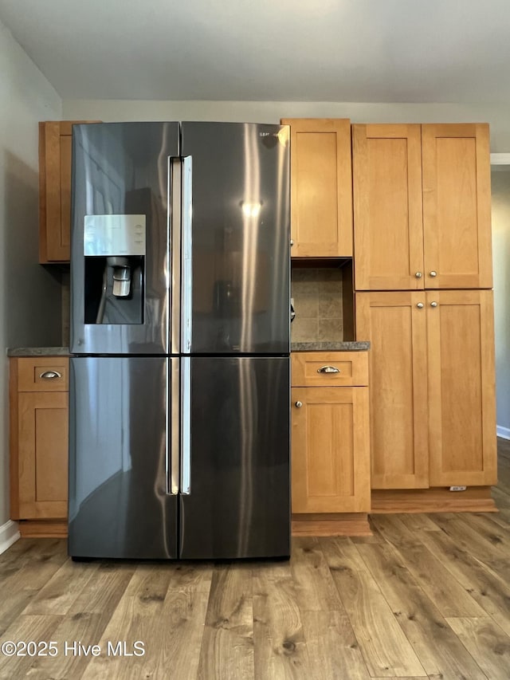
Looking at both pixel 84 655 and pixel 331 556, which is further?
pixel 331 556

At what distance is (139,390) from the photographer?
1905mm

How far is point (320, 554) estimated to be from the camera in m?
2.04

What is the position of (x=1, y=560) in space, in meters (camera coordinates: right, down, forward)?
(-1.08, 0.94, 2.00)

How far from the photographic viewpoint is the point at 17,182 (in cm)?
234

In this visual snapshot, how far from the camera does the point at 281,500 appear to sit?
6.30 feet

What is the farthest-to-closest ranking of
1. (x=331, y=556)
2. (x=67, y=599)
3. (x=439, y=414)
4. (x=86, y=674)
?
1. (x=439, y=414)
2. (x=331, y=556)
3. (x=67, y=599)
4. (x=86, y=674)

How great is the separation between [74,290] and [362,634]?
1.62 meters

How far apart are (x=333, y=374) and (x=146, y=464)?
956 millimetres

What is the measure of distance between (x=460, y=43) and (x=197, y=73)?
4.47 feet

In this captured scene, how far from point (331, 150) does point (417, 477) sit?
1831mm

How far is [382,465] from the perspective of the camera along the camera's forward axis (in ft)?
8.21

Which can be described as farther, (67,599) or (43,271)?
(43,271)

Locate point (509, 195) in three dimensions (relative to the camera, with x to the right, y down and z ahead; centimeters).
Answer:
(235, -133, 432)

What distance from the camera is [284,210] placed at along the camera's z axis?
195cm

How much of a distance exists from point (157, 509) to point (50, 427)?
69 centimetres

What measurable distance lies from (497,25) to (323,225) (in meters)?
1.19

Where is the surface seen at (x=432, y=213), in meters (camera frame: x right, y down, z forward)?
(0.98, -0.70, 2.58)

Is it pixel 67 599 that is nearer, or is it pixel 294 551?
pixel 67 599

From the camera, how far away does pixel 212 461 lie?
1899 mm

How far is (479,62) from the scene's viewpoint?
8.18 feet

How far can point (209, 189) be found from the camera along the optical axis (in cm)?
191

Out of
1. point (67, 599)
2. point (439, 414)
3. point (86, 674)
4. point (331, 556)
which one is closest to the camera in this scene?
point (86, 674)
